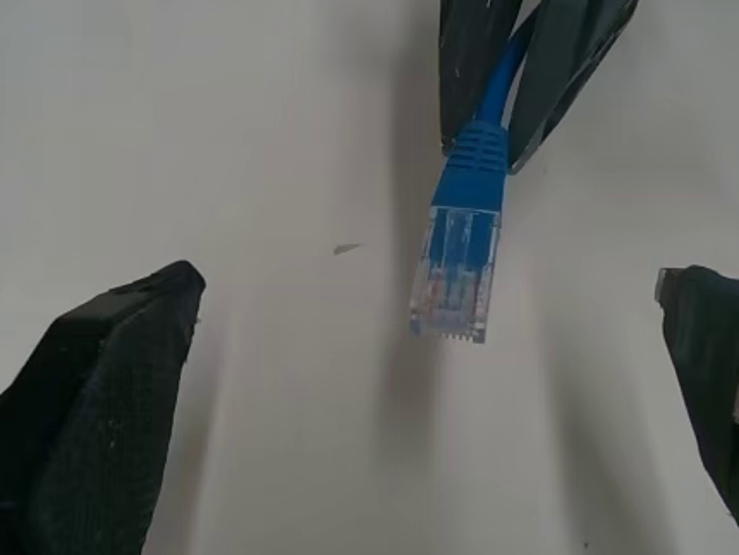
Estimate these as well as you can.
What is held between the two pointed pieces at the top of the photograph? A blue cable
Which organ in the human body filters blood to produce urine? The kidney
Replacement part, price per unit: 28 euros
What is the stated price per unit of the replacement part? 28 euros
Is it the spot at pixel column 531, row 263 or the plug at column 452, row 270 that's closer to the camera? The plug at column 452, row 270.
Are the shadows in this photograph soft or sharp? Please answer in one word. Soft
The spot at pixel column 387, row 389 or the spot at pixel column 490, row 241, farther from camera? The spot at pixel column 387, row 389.
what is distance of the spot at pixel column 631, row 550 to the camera Approx. 125 millimeters.
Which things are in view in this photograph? A blue cable with a clear plastic connector, dark gripper fingers and a pale surface are in view.
